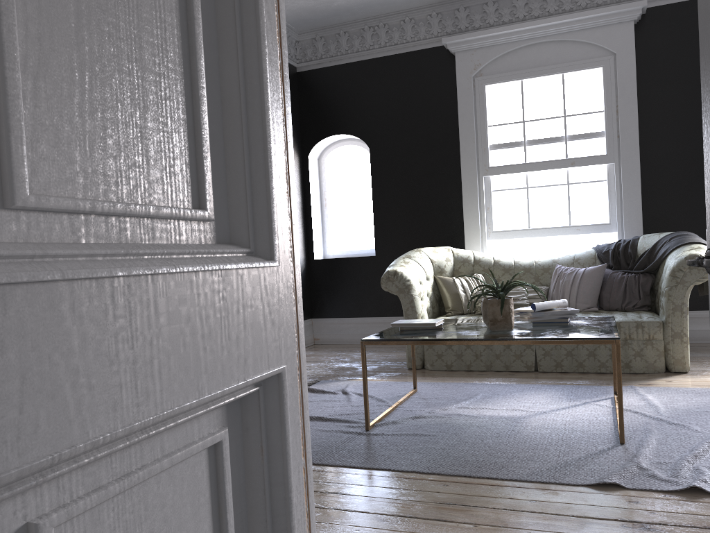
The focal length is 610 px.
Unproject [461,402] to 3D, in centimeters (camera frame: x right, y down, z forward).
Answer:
(74, 86, 426)

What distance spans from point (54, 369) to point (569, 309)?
3821 mm

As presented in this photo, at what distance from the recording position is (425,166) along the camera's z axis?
7.26 meters

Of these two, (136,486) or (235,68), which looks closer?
(136,486)

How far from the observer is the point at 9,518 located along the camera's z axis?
0.55m

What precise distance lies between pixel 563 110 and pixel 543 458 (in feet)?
15.2

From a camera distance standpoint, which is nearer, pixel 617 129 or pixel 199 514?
pixel 199 514

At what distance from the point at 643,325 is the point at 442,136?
3.27 metres

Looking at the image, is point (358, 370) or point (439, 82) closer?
point (358, 370)

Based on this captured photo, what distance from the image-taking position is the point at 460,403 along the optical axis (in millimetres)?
4247

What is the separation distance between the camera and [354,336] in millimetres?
7654

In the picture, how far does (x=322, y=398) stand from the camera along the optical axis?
184 inches

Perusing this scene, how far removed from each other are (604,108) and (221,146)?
6402mm

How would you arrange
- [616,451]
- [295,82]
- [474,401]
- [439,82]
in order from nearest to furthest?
[616,451] < [474,401] < [439,82] < [295,82]

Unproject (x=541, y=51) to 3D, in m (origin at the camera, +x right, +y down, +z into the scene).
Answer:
(2.01, -2.46, 6.64)

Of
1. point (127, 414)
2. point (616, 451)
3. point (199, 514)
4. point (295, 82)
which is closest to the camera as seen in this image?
point (127, 414)

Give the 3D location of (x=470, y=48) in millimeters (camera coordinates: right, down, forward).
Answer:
(1288, -2562, 6859)

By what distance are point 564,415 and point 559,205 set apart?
3.45 meters

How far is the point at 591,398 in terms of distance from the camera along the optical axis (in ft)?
13.9

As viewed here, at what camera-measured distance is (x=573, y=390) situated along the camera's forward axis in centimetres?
449

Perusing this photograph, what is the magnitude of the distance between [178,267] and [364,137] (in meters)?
7.02

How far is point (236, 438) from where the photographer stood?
90 cm

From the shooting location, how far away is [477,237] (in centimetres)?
694
